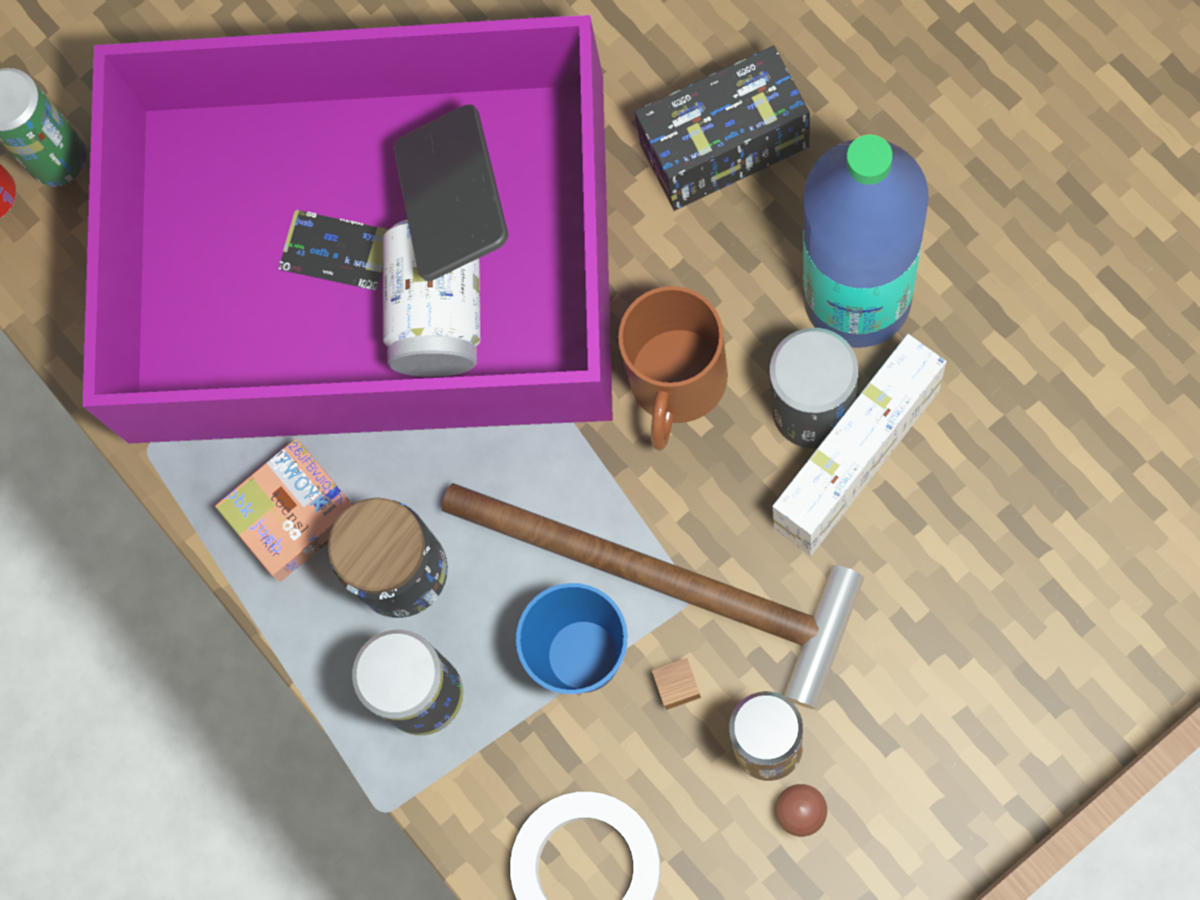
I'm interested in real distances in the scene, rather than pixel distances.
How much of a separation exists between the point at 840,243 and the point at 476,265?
347 mm

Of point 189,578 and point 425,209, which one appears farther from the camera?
point 189,578

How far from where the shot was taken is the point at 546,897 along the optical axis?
169.2 cm

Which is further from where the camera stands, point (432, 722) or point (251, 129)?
point (251, 129)

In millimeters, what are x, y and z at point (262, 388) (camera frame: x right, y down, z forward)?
(-258, -47, 1687)

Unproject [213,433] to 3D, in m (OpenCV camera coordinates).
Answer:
(-0.313, -0.013, 1.787)

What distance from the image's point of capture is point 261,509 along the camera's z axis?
5.766 feet

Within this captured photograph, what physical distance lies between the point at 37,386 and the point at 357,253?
0.882 metres

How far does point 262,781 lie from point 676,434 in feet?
2.908

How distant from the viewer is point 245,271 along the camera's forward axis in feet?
6.026

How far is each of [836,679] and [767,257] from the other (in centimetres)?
35.0

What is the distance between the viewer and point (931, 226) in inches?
70.76

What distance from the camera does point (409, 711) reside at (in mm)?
1617

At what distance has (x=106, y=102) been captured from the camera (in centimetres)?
176.5

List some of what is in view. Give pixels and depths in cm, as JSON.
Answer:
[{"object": "can", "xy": [38, 131], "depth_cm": 177.2}]

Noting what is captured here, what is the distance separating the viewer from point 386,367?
5.925ft

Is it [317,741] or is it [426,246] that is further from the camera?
[317,741]

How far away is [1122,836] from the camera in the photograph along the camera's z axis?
2.351 m
